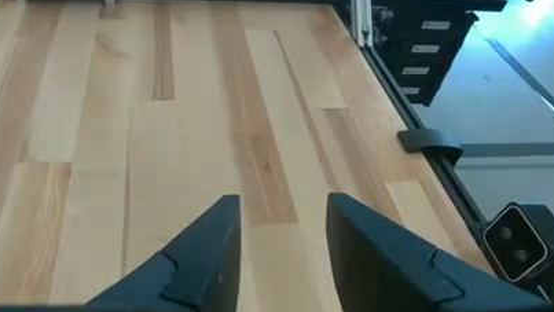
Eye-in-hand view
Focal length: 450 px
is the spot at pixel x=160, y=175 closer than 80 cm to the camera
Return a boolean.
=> true
